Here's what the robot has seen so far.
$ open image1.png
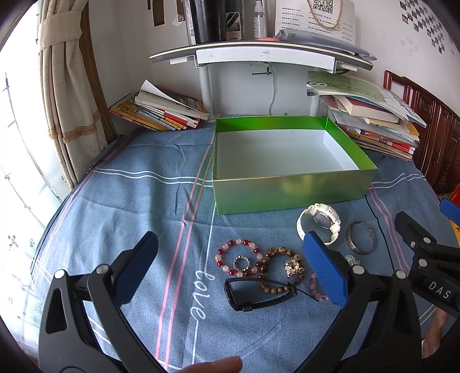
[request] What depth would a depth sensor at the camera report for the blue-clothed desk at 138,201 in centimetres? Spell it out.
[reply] thirty centimetres
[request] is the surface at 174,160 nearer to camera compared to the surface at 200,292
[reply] no
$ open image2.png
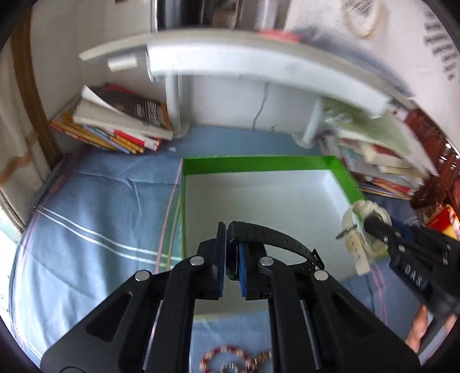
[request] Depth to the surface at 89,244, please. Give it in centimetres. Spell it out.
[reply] twenty centimetres
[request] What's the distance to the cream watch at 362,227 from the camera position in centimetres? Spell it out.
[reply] fourteen centimetres
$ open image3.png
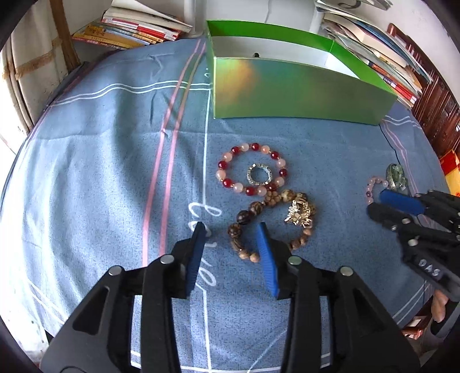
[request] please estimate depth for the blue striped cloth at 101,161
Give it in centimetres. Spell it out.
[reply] fifteen centimetres
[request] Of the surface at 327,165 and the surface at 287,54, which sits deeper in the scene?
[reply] the surface at 287,54
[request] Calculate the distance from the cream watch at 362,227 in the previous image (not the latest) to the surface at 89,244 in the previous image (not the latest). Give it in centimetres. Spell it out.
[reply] thirty-seven centimetres
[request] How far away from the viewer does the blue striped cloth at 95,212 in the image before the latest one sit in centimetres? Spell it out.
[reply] twenty-four centimetres
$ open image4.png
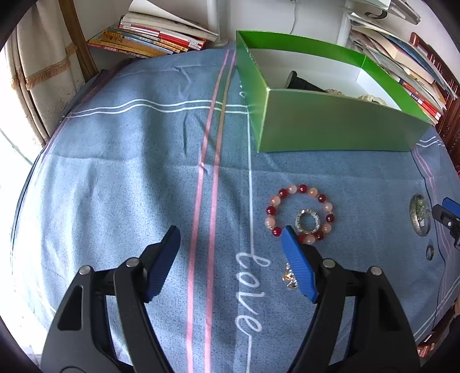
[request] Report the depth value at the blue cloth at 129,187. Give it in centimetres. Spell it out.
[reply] fifteen centimetres
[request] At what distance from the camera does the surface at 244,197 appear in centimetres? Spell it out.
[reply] fifteen centimetres
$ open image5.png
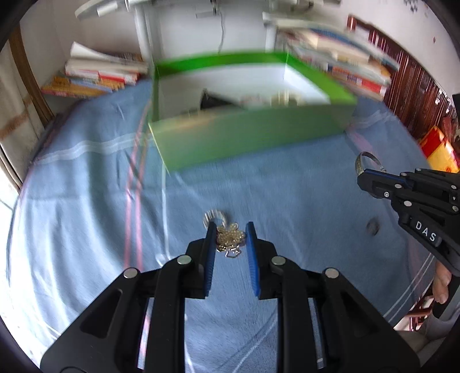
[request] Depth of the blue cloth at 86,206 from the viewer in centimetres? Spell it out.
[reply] seventeen centimetres
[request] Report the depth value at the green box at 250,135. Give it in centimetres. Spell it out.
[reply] nineteen centimetres
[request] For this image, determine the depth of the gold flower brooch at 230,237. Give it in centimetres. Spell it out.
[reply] twelve centimetres
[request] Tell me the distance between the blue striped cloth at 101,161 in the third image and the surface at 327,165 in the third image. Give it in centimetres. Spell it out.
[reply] twenty-four centimetres
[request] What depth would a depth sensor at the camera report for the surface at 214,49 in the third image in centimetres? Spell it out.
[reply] thirteen centimetres
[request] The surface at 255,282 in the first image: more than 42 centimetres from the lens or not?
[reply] no
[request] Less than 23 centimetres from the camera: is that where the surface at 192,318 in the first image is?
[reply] yes
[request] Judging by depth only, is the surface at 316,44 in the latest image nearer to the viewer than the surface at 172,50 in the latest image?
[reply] yes
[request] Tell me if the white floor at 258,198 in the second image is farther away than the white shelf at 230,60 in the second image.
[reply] yes
